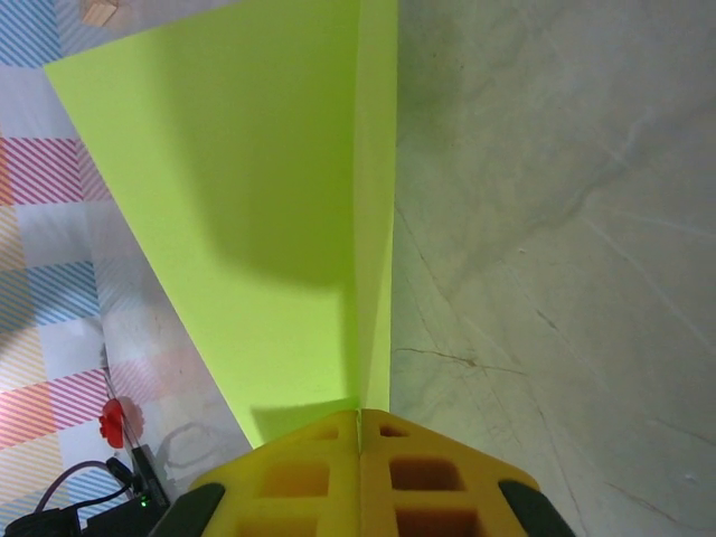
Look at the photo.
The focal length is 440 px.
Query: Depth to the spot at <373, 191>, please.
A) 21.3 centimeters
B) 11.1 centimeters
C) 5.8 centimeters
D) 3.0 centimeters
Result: B) 11.1 centimeters
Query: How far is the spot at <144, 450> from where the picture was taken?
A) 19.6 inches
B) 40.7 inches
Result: A) 19.6 inches
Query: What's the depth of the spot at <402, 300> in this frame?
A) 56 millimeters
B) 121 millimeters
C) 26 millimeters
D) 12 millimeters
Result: B) 121 millimeters
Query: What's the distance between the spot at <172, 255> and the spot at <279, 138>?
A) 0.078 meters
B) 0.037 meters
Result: B) 0.037 meters
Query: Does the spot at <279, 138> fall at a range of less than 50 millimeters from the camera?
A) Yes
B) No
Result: B) No
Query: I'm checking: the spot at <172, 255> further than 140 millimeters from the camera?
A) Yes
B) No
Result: B) No
